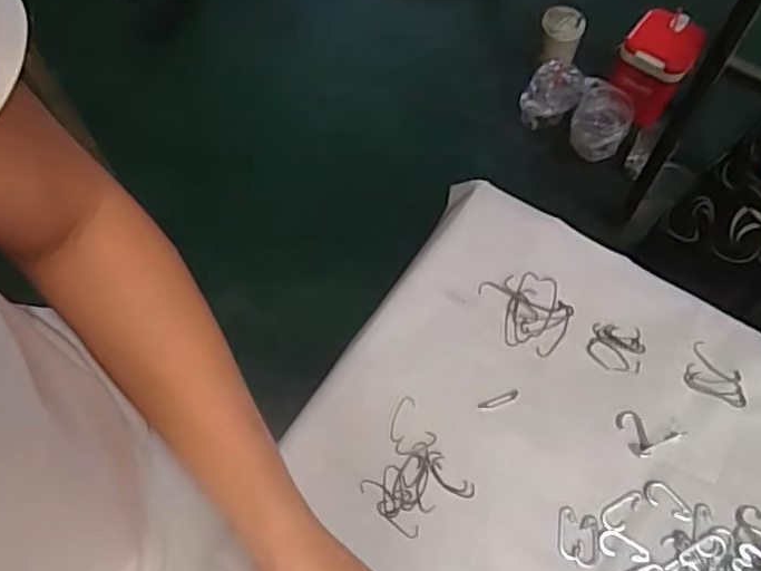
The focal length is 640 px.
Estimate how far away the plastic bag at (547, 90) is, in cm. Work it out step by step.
Edges: (572, 64), (531, 129)
True size ≈ 18.0 cm
Size in the image = sqrt((572 - 531)^2 + (129 - 64)^2) = 77 px
Depth = focal length * true size / size in the image = 640 * 18.0 / 77 = 149.6 cm
